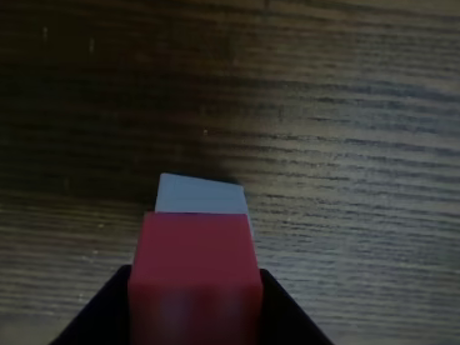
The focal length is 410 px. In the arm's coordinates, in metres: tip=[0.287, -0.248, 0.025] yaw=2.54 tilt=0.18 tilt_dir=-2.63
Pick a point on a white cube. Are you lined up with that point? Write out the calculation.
White cube: at (200, 198)
Spot straight below the gripper: (189, 292)
Error right in the picture ≈ 0.004 m
Error up in the picture ≈ 0.011 m
Picture right, in the arm's axes = (cos(yaw), sin(yaw)) = (cos(2.54), sin(2.54)) = (-0.824, 0.566)
Picture up, in the arm's axes = (-sin(yaw), cos(yaw)) = (-0.566, -0.824)
Move = error right * picture right + error up * picture up = 0.004 * (-0.824, 0.566) + 0.011 * (-0.566, -0.824) = (-0.010, -0.007) m
Target = tip + move = (0.287, -0.248) + (-0.010, -0.007) = (0.277, -0.255) m
Length of the move = sqrt((-0.010)^2 + (-0.007)^2) = 0.012 m
Lined up (within 0.02 m)? 0.012 < 0.02, so yes
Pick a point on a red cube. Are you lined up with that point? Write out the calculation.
Red cube: at (195, 264)
Spot straight below the gripper: (189, 292)
Error right in the picture ≈ 0.001 m
Error up in the picture ≈ 0.015 m
Picture right, in the arm's axes = (cos(yaw), sin(yaw)) = (cos(2.54), sin(2.54)) = (-0.824, 0.566)
Picture up, in the arm's axes = (-sin(yaw), cos(yaw)) = (-0.566, -0.824)
Move = error right * picture right + error up * picture up = 0.001 * (-0.824, 0.566) + 0.015 * (-0.566, -0.824) = (-0.009, -0.012) m
Target = tip + move = (0.287, -0.248) + (-0.009, -0.012) = (0.278, -0.260) m
Length of the move = sqrt((-0.009)^2 + (-0.012)^2) = 0.015 m
Lined up (within 0.02 m)? 0.015 < 0.02, so yes
